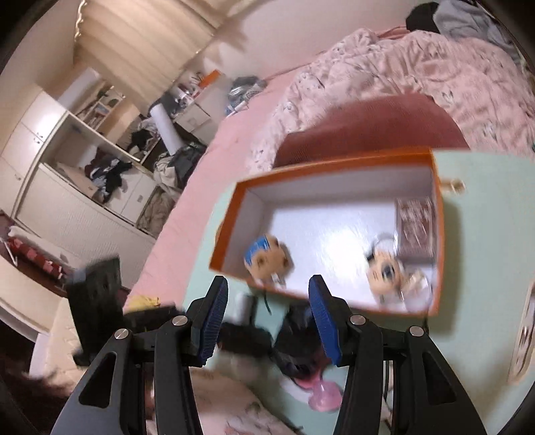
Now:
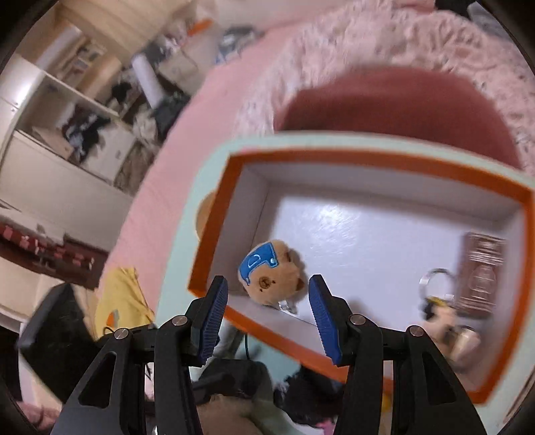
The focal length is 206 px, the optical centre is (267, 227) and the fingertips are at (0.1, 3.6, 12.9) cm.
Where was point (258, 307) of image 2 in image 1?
[258, 282]
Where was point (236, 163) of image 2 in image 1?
[241, 188]
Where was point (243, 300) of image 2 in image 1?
[247, 280]
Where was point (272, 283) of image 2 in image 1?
[266, 262]
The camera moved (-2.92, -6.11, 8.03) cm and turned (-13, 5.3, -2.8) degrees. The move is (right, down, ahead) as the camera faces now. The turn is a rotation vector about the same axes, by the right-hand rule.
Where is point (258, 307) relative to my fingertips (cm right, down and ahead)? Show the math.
Same point in image 1: (258, 282)
Lens distortion: small
Corrected for the turn = (258, 282) rotated by (13, -5.3, 2.8) degrees = (238, 233)
Shift in y = 233 - 307 = -74 px
Pixels from centre = 233 - 227 = 6 px
Depth = (focal length * move down - pixels from centre * move ahead) / shift = (206 * (-6.11) - 6 * 8.03) / (-74) = (-1258.66 - 48.18) / (-74) = -1306.84 / (-74) = 17.7 cm
Right of the camera ≈ -0.8 cm
Down from the camera ≈ 7.3 cm
Offset = (right, down, depth) - fingertips = (-0.8, 7.3, 17.7) - (0.1, 3.6, 12.9) = (-0.9, 3.7, 4.8) cm
Between the fingers? no
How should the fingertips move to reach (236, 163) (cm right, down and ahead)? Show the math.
Same point in image 1: (241, 188)
Lens distortion: too large to triangulate
Depth ≈ 18.5 cm
Right of the camera ≈ -2.9 cm
Down from the camera ≈ -6.0 cm
Offset = (right, down, depth) - fingertips = (-2.9, -6.0, 18.5) - (0.1, 3.6, 12.9) = (-3.0, -9.6, 5.6) cm
Between the fingers? no
